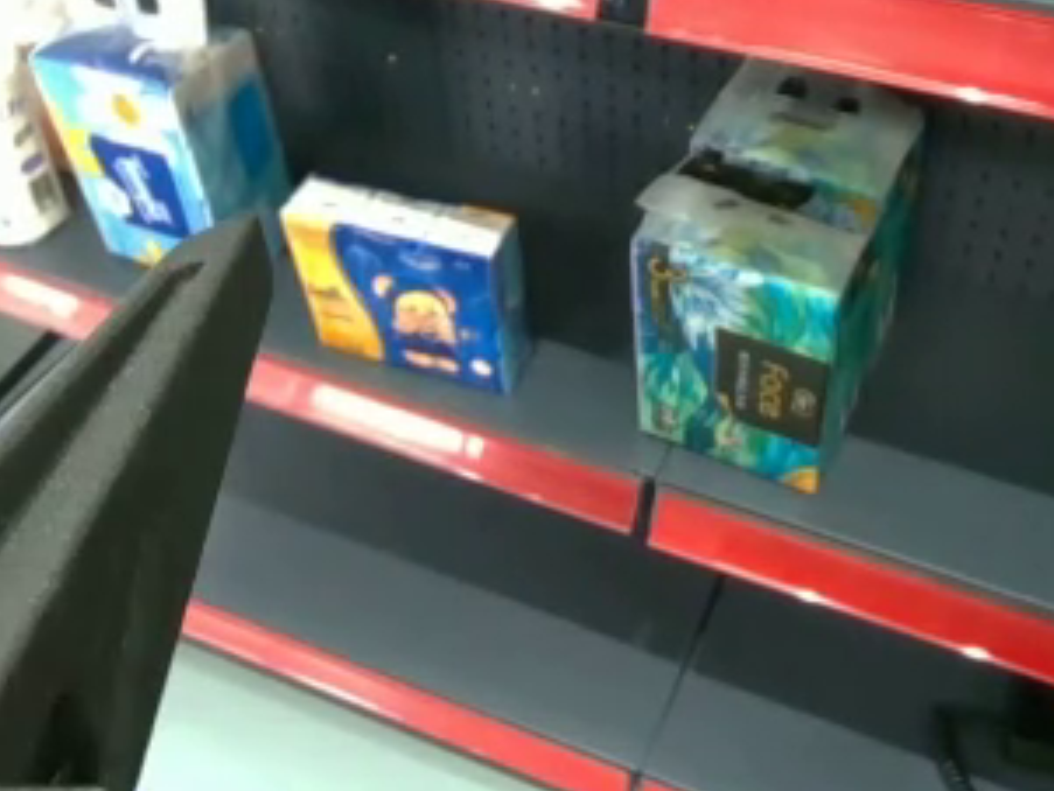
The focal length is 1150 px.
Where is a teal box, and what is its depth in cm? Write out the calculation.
Pixel: (159, 110)
Opposite edges: (76, 170), (269, 119)
Apparent span = √((269 - 76)² + (170 - 119)²) = 200 px
Real span ≈ 14.3 cm
Depth = focal length · real span / apparent span = 1150 · 14.3 / 200 = 82.2 cm
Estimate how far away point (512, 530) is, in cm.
111.6
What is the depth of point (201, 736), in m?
1.042
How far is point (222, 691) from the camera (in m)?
1.072
